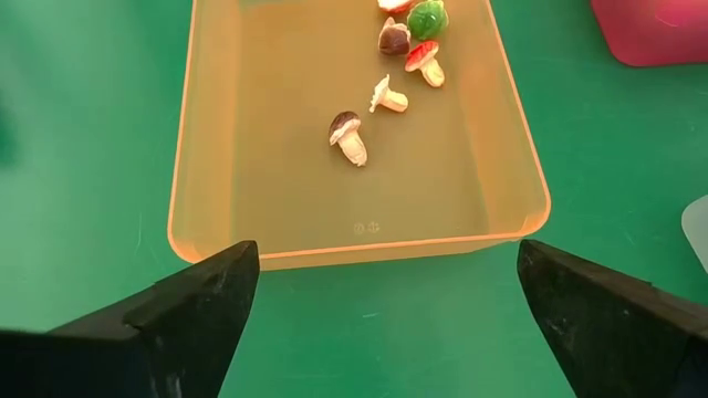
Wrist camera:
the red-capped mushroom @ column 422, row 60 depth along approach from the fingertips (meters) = 0.19
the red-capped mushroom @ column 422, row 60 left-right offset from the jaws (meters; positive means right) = 0.04
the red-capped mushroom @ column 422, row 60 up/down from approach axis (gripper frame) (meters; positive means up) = 0.06
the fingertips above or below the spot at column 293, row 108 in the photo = below
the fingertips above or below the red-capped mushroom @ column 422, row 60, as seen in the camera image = below
